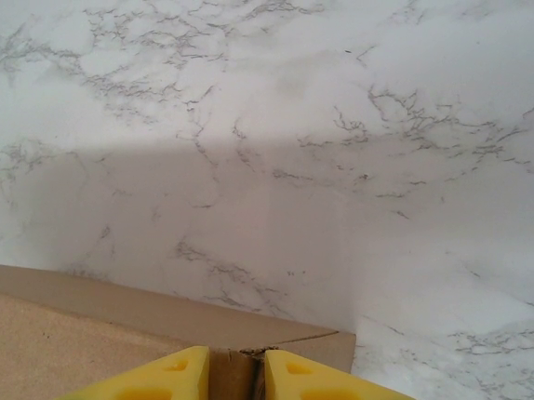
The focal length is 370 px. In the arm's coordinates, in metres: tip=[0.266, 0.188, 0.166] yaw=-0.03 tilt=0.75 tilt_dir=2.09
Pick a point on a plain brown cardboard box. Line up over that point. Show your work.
Plain brown cardboard box: pixel (50, 344)
Spot straight below the gripper: (238, 367)
Offset right in the picture: about -0.074 m
Offset up in the picture: about 0.001 m
Picture right, in the arm's axes = (cos(yaw), sin(yaw)) = (cos(-0.03), sin(-0.03)) = (1.000, -0.030)
Picture up, in the arm's axes = (-sin(yaw), cos(yaw)) = (0.030, 1.000)
Move = offset right * picture right + offset up * picture up = -0.074 * (1.000, -0.030) + 0.001 * (0.030, 1.000) = (-0.074, 0.003) m
New position = tip + move = (0.266, 0.188) + (-0.074, 0.003) = (0.192, 0.191) m
Length of the move = sqrt((-0.074)^2 + 0.003^2) = 0.074 m
Already lined up (within 0.02 m)? 0.074 >= 0.02, so no
